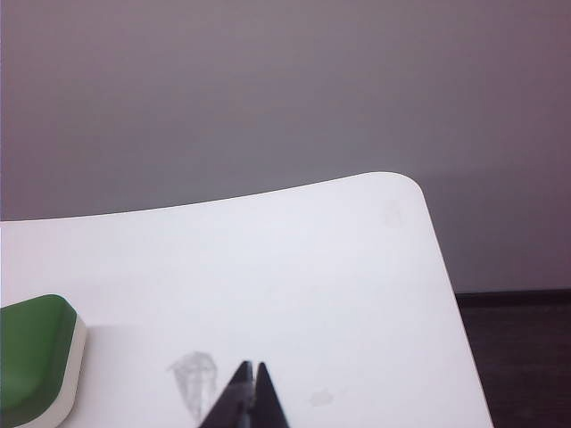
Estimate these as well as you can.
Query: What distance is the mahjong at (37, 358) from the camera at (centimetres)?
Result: 28.6 cm
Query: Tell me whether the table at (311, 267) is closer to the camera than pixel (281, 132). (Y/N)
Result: Y
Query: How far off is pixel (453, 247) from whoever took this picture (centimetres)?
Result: 99.0 cm
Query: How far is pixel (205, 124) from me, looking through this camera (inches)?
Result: 30.4 in
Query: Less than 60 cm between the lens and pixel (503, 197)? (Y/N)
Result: N
